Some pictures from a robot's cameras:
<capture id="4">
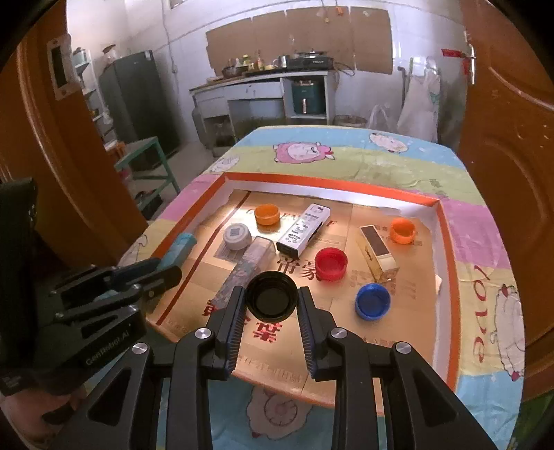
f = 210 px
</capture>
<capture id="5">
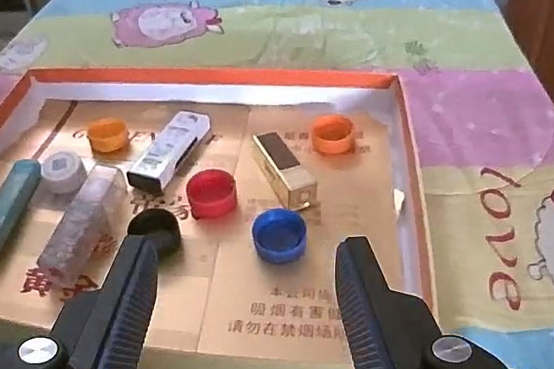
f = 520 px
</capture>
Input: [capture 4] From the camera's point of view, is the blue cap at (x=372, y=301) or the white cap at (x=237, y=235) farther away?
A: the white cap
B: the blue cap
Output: A
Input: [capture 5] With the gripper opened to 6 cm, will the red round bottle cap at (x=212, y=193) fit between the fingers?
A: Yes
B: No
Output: A
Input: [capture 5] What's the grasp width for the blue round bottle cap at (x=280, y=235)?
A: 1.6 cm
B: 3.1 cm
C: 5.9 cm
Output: B
